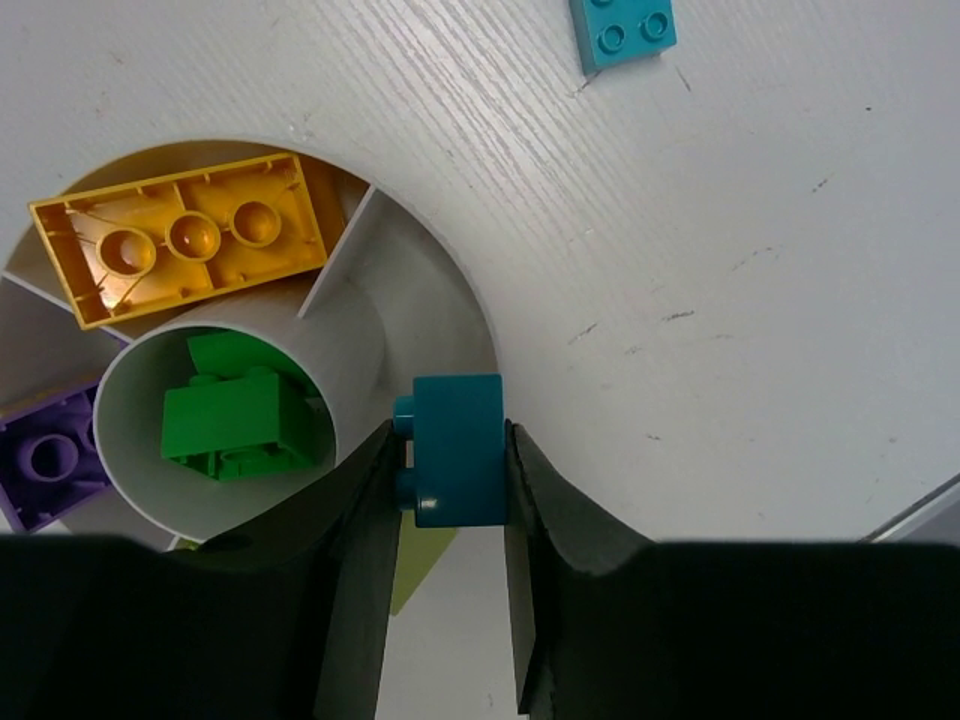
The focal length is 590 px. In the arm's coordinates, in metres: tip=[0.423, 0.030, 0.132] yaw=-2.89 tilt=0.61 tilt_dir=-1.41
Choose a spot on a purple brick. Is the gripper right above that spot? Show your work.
Purple brick: pixel (51, 471)
Where the gripper would land: (455, 434)
Gap right in the image ≈ -0.114 m
Gap up in the image ≈ -0.017 m
Image right, in the arm's axes = (cos(yaw), sin(yaw)) = (cos(-2.89), sin(-2.89)) = (-0.969, -0.249)
Image up, in the arm's axes = (-sin(yaw), cos(yaw)) = (0.249, -0.969)
Move = gap right × image right + gap up × image up = -0.114 × (-0.969, -0.249) + (-0.017) × (0.249, -0.969) = (0.106, 0.045) m
New position = tip + move = (0.423, 0.030) + (0.106, 0.045) = (0.529, 0.075) m
Length of the move = √(0.106² + 0.045²) = 0.115 m
Lined up (within 0.02 m)? 0.115 ≥ 0.02, so no
